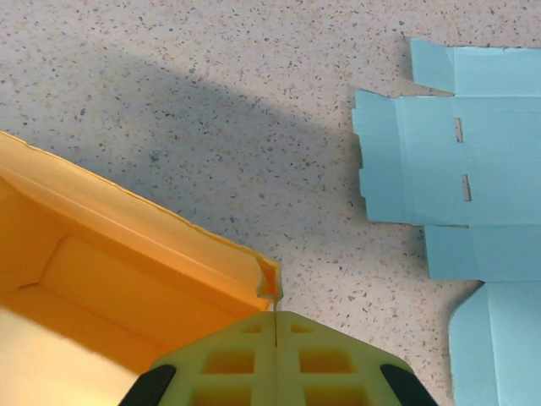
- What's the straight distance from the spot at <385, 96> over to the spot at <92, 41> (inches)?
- Around 9.0in.
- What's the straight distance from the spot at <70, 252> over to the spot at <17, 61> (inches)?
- Around 6.1in.
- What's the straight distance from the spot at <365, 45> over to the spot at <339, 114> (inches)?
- Around 2.5in.
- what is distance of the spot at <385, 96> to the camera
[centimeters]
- The spot at <385, 96> sits about 25.2cm away.
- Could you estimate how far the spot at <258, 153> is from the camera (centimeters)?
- Roughly 24.0cm.
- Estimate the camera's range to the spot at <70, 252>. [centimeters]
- Close to 21.1cm.
